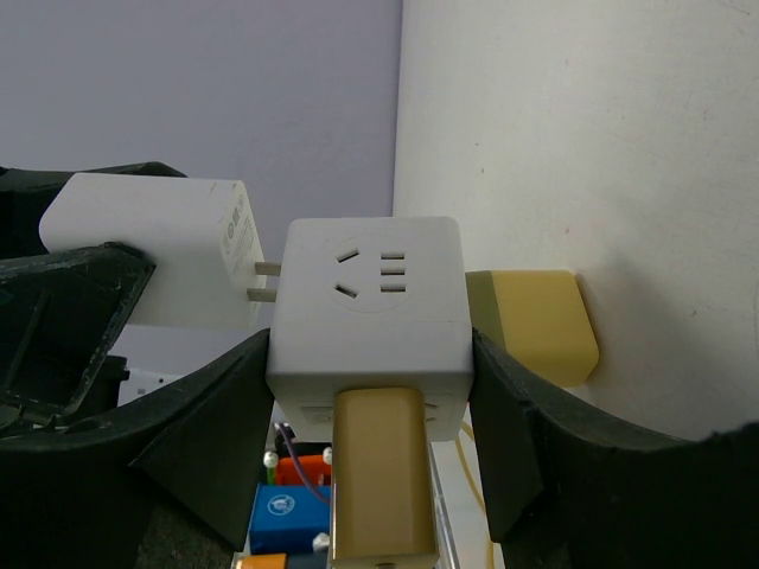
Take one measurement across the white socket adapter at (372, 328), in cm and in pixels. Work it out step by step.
Actual size ≈ 5.6 cm
Opposite edges: (271, 330), (470, 328)
Size in pixels = √((470 − 271)² + (330 − 328)²) = 199 px
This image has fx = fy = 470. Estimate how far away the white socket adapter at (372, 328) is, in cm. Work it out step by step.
Depth = focal length × actual size / size in pixels = 470 × 5.6 / 199 = 13.2 cm
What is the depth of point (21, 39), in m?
0.669
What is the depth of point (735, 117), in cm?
10.2
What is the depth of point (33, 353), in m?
0.165
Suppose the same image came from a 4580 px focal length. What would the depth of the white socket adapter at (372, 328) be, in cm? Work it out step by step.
Depth = focal length × actual size / size in pixels = 4580 × 5.6 / 199 = 128.9 cm
